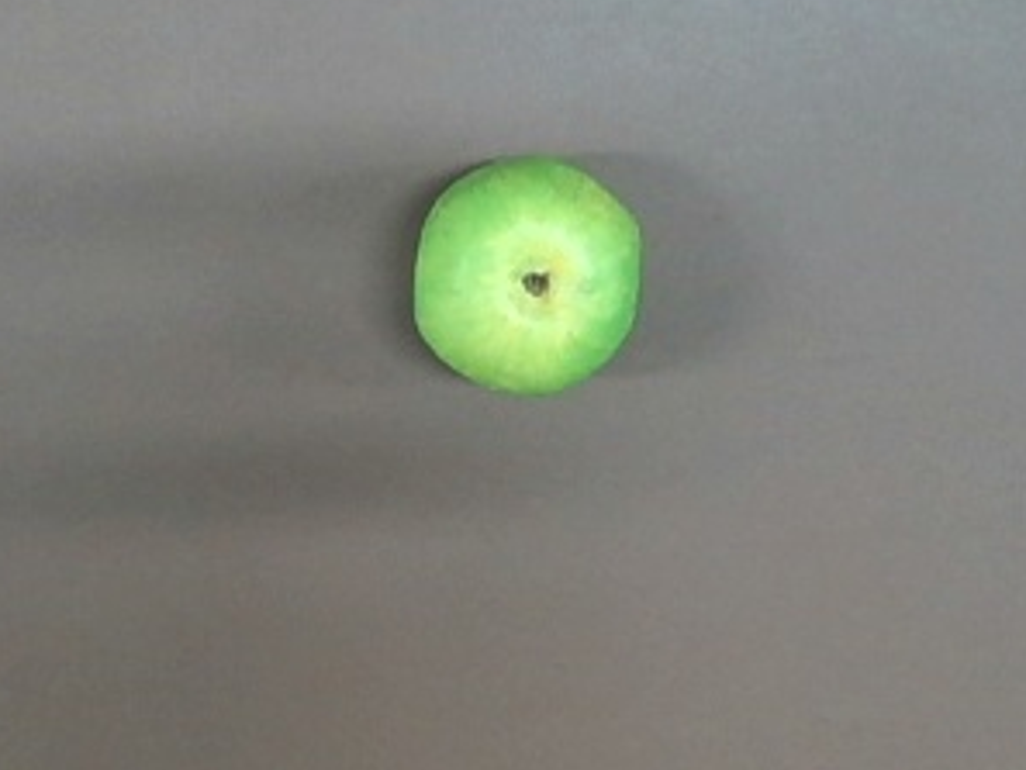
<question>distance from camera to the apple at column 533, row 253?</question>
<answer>0.423 metres</answer>
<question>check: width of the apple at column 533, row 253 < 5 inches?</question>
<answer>yes</answer>
